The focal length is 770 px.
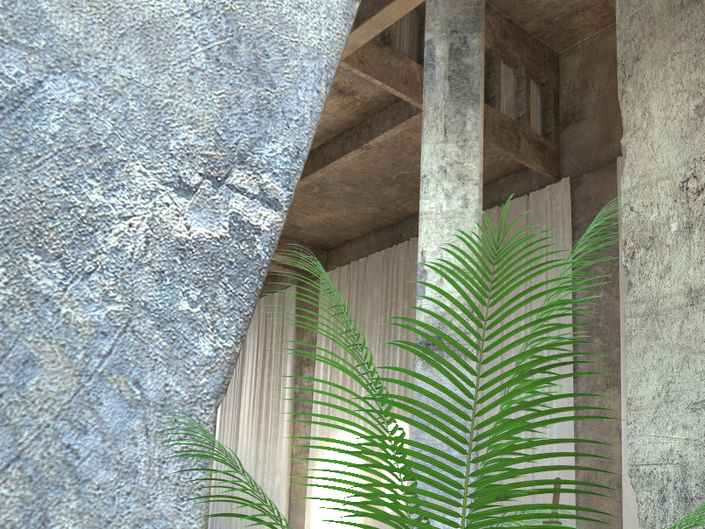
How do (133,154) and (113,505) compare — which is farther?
(133,154)

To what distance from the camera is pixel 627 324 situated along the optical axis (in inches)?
154

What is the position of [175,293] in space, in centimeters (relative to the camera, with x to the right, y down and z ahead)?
(-31, 5, 134)

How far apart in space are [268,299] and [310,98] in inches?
825

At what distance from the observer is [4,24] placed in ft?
4.16

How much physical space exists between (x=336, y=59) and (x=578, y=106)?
14968 millimetres

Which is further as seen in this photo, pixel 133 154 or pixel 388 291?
pixel 388 291

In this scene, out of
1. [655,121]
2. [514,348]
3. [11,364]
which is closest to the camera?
[11,364]

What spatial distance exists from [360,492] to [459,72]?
156 inches

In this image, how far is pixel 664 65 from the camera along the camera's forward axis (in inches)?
166

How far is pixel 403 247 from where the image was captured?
60.5 feet

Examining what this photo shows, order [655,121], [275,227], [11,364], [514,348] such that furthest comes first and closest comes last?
[514,348] > [655,121] > [275,227] > [11,364]

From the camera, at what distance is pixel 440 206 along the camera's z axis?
4167 mm

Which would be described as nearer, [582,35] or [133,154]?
[133,154]

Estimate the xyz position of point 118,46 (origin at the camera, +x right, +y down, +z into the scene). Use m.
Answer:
(-0.41, -0.37, 1.39)

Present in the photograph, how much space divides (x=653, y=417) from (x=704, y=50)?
182 cm

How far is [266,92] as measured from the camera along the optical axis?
1.60 metres

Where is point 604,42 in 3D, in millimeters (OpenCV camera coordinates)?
(4792, -4166, 15803)

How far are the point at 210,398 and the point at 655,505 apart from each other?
113 inches

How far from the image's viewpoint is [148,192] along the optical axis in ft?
4.45

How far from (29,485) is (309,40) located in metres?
1.08

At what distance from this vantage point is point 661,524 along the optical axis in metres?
3.46

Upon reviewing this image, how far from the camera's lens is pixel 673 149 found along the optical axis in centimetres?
402
